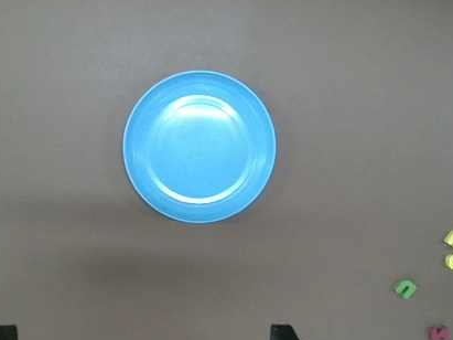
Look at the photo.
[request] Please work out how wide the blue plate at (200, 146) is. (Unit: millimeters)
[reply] 199
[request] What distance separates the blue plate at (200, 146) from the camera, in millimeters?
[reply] 573
